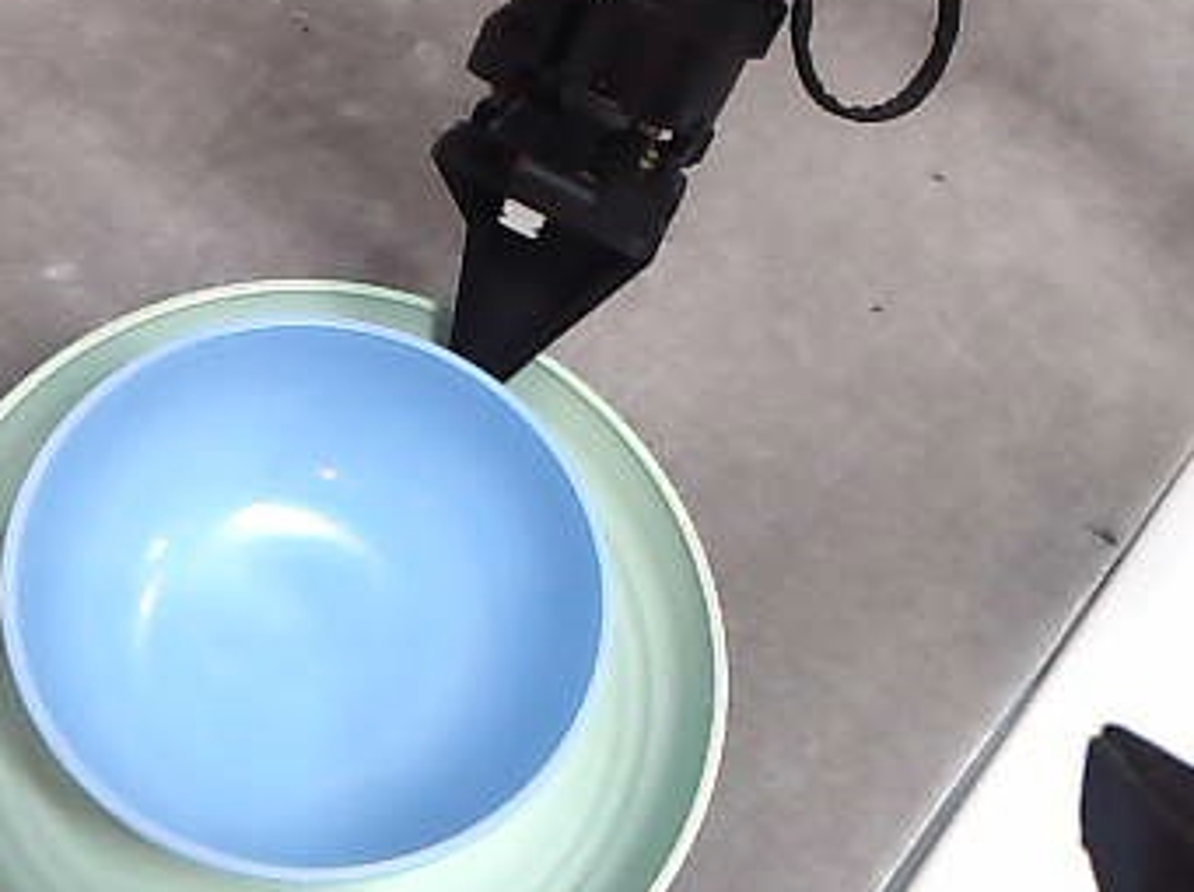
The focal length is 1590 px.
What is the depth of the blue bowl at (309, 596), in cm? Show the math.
Real span ≈ 14.9 cm
Edge pixels: (1, 599), (604, 599)
Span in pixels = 604 - 1 = 603 px
Depth = focal length · real span / span in pixels = 1590 · 14.9 / 603 = 39.3 cm
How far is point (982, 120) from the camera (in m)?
0.626
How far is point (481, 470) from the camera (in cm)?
44.1
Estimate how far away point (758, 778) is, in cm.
42.7
